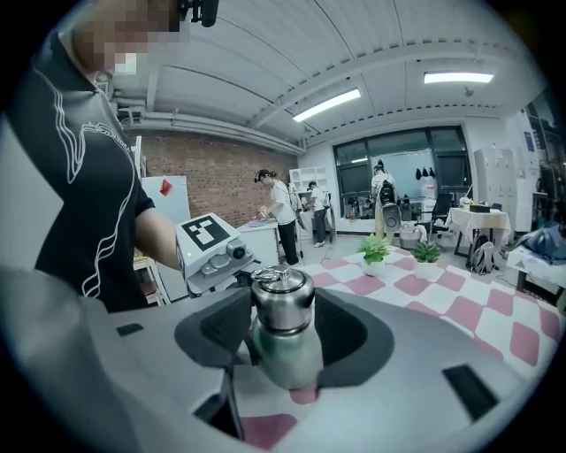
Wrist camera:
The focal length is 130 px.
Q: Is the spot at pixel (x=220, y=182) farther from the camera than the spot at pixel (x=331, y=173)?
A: no
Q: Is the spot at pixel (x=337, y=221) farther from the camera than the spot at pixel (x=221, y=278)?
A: yes
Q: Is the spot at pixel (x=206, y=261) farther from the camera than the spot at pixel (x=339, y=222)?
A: no
